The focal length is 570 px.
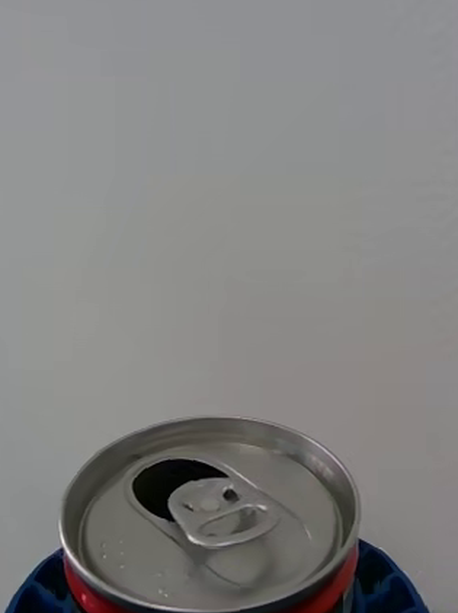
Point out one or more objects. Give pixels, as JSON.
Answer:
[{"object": "can", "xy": [213, 580]}]

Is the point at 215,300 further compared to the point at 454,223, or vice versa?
the point at 215,300

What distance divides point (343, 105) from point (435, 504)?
0.156 m

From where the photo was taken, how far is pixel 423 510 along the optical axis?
0.228 m

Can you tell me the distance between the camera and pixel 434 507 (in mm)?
226

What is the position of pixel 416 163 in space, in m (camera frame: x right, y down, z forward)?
(0.061, -0.046, 0.192)

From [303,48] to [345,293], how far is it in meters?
0.085

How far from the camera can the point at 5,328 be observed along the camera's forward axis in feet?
1.045

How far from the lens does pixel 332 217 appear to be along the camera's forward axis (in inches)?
8.29

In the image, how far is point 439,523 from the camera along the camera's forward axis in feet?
0.744

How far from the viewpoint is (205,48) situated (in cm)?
21.5

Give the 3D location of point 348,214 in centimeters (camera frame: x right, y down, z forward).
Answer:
(4.2, -3.2, 20.8)

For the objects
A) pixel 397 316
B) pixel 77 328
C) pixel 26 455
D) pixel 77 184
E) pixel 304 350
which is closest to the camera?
pixel 397 316

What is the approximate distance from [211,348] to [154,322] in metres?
0.031

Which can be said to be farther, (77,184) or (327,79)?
(77,184)

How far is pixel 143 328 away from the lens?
27.0 centimetres

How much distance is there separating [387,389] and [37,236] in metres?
0.182

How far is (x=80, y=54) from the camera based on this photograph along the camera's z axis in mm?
242
